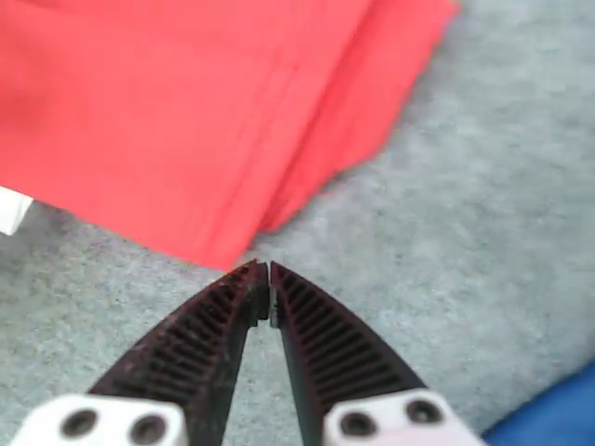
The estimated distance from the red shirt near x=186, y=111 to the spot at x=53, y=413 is 11 cm.
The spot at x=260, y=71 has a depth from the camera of 14 cm.
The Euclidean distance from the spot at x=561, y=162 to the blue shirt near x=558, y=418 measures 12 cm.
